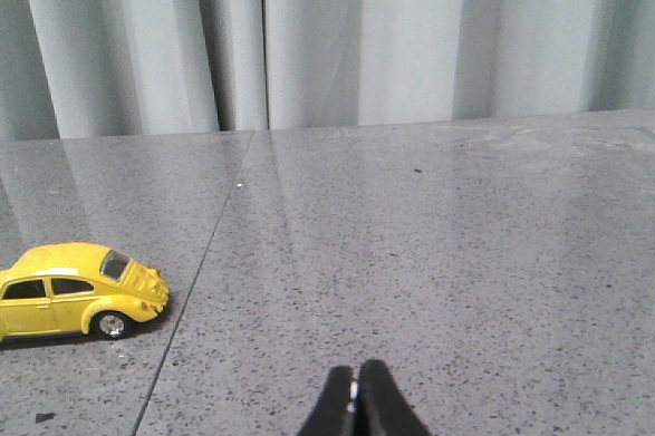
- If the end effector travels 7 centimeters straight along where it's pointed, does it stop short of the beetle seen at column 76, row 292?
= Yes.
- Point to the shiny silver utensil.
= Not in this picture.
